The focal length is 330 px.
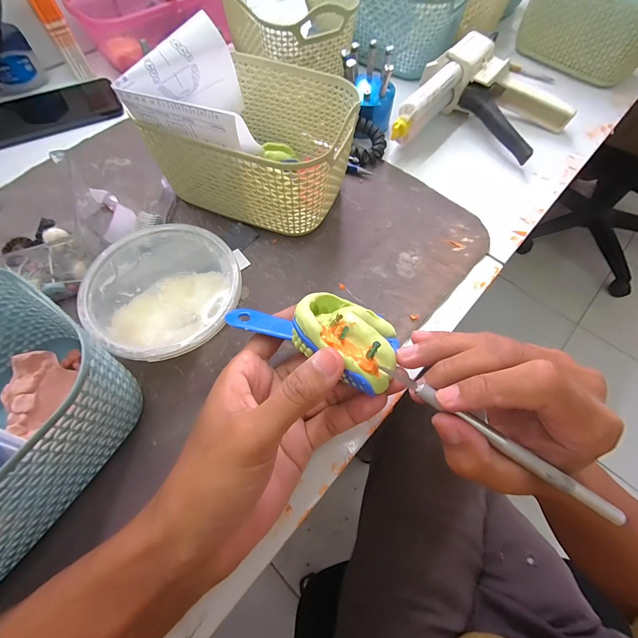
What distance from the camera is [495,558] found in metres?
0.40

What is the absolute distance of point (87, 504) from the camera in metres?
0.20

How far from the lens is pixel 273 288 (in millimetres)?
273

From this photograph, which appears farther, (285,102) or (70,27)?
(70,27)

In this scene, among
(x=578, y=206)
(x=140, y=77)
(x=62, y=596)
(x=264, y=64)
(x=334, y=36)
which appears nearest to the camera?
(x=62, y=596)

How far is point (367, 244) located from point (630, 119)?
1.03m

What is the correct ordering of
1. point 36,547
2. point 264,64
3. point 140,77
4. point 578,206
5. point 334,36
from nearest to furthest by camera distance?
point 36,547, point 140,77, point 264,64, point 334,36, point 578,206

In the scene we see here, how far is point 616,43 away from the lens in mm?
377

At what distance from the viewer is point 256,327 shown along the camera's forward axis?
0.662ft

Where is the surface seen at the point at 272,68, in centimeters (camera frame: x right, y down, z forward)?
(-4.0, -21.6, 28.0)

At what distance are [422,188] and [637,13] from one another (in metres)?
0.31

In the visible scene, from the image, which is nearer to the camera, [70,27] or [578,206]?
[70,27]

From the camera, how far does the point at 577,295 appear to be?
1.17 m

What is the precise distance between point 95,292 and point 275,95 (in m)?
0.23

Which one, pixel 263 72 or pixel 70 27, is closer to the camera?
pixel 263 72

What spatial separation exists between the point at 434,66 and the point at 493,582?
594 mm

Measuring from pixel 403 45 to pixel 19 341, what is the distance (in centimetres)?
48.4

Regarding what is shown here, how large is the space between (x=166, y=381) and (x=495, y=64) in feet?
1.50

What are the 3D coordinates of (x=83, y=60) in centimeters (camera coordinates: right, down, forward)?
(-28.5, -31.3, 39.5)

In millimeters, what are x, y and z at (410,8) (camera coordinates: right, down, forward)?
(101, -342, 359)

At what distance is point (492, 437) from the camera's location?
0.530ft

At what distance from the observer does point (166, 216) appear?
30.5 centimetres

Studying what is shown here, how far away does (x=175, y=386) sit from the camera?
23.2 centimetres
